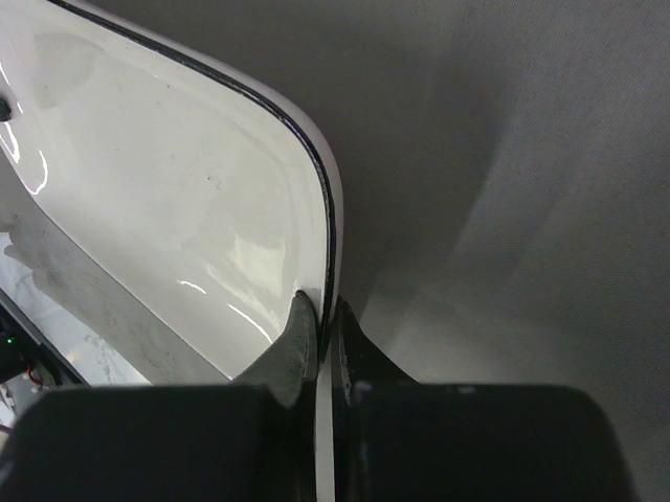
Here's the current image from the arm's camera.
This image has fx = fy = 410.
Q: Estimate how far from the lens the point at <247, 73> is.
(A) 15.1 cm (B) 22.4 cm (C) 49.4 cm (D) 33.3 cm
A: (A)
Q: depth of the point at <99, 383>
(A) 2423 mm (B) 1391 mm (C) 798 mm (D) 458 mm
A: (D)
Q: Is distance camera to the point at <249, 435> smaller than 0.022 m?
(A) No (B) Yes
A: (A)
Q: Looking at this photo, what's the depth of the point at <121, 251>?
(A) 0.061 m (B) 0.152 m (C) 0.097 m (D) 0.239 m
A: (D)
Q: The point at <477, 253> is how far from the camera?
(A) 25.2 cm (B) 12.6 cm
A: (B)
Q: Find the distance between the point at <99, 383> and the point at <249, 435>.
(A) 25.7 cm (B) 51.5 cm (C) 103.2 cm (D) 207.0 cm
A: (B)
